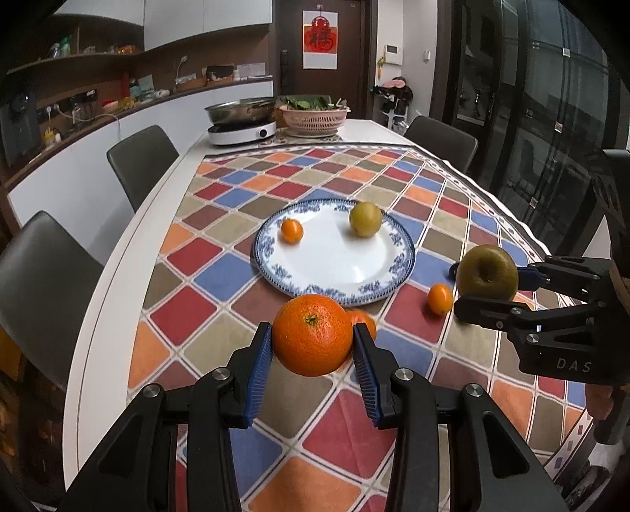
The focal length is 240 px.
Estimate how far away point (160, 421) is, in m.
0.052
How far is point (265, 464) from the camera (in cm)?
14.6
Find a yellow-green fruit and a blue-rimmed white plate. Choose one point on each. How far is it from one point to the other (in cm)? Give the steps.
Yellow-green fruit: at (365, 219), depth ≈ 32.1 cm
Blue-rimmed white plate: at (335, 260), depth ≈ 31.2 cm
Gap in the image plane ≈ 7.1 cm
Depth gap = 32.1 - 31.2 = 0.9 cm
Distance = sqrt(gap in the image plane^2 + depth gap^2) = sqrt(7.1^2 + 0.9^2) = 7.2 cm
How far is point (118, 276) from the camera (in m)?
0.292
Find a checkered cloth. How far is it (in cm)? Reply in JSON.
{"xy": [236, 276], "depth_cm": 29.5}
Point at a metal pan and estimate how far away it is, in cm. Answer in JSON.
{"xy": [241, 118], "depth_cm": 65.1}
